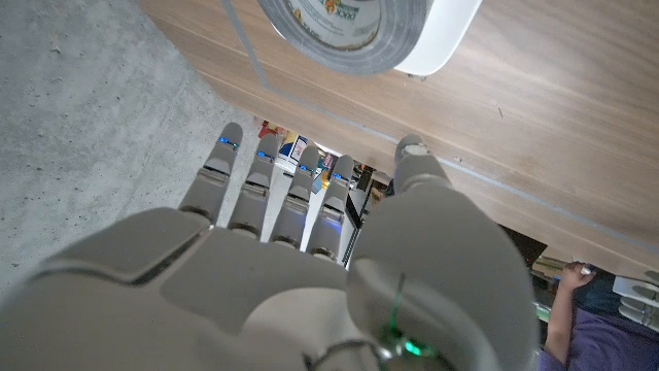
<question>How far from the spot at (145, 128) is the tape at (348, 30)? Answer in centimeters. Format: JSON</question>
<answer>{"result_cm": 53.2}</answer>
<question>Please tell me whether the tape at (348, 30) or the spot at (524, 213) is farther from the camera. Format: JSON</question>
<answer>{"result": "spot at (524, 213)"}</answer>
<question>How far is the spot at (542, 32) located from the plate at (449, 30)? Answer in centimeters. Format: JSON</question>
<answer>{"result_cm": 6.6}</answer>
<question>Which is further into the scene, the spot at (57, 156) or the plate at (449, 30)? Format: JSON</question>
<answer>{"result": "spot at (57, 156)"}</answer>
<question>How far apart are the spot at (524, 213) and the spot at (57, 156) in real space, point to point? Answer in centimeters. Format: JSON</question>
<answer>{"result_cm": 92.9}</answer>
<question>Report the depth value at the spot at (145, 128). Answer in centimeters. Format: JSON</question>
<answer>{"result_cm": 51.6}</answer>
